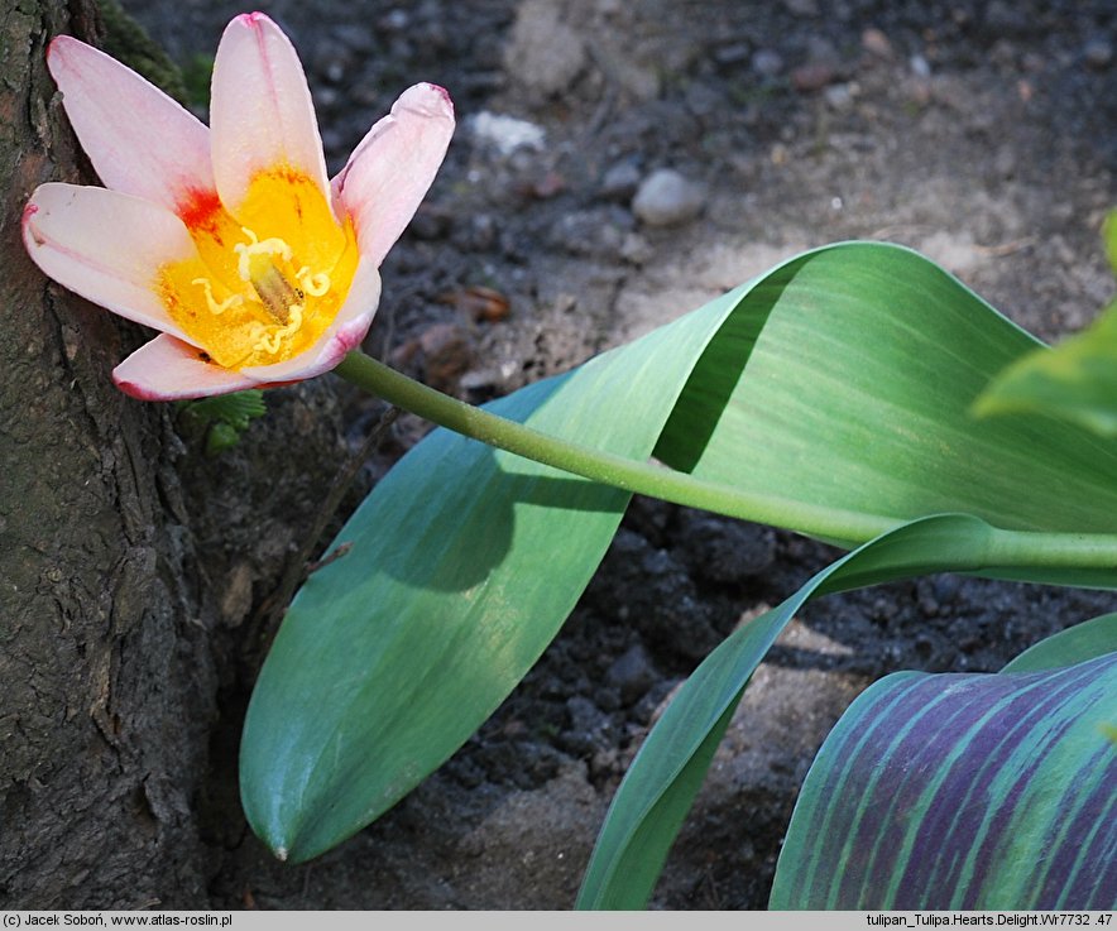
I'm about to grab the yellow flower center. How wide is it? A rough figure will do.

roughly 0.04 meters

For my lab report, what is the width of the tulip flower? A rough figure will do.

roughly 0.07 meters

Ignore everything else; how wide is the pink tulip petal located at x=260, y=109? A rough figure will do.

roughly 0.02 meters

